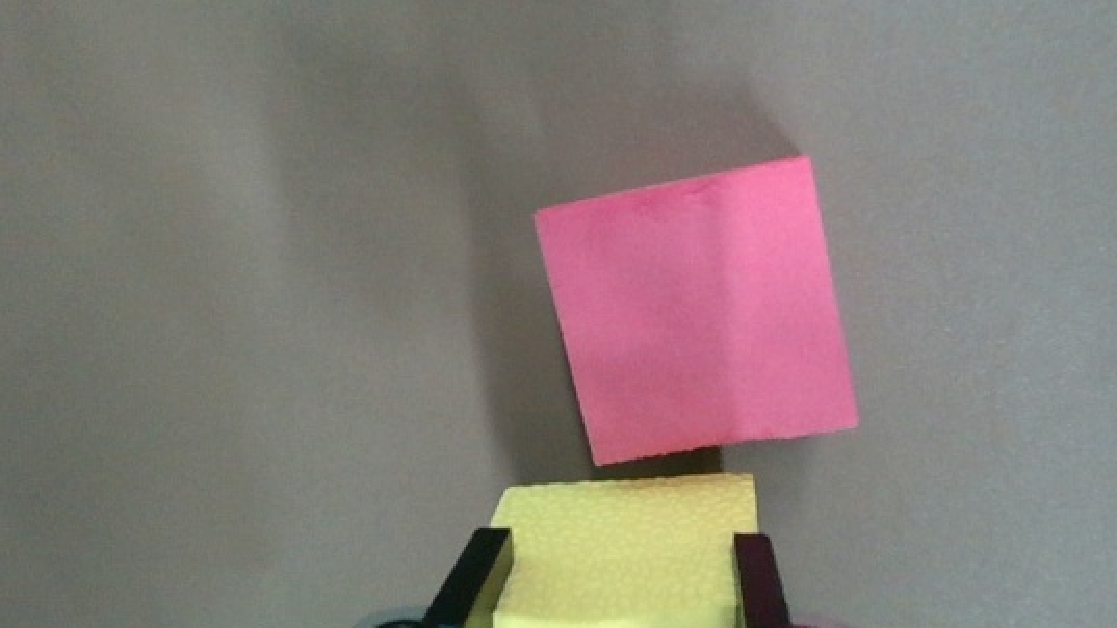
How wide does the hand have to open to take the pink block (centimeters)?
Looks like 5.9 centimetres.
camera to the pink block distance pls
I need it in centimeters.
Approximately 17.5 centimetres.
